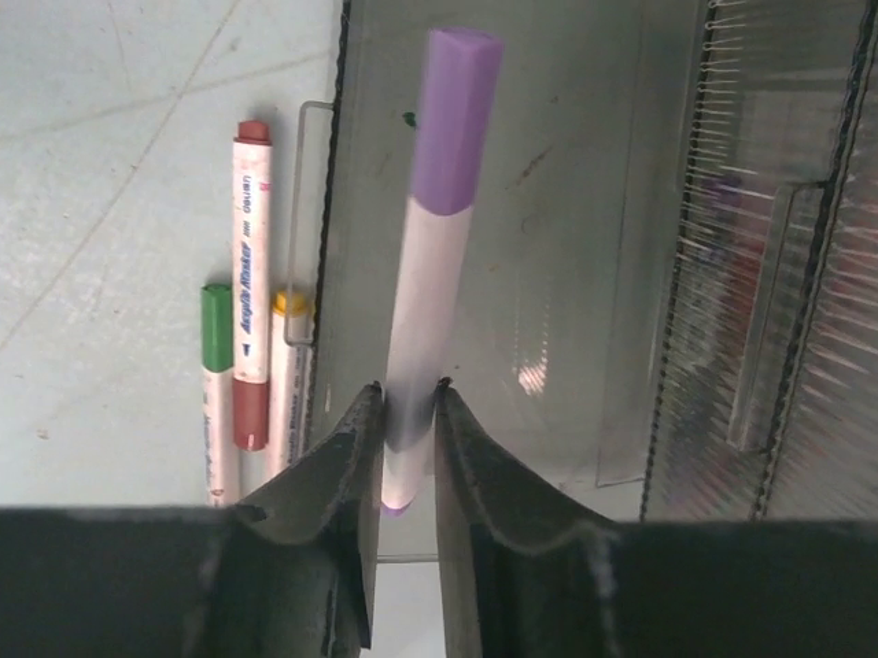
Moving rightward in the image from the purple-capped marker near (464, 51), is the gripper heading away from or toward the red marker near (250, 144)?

Away from

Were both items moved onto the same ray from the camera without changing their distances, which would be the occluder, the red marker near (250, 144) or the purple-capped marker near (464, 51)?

The purple-capped marker

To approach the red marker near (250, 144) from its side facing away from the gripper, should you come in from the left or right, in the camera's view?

Left

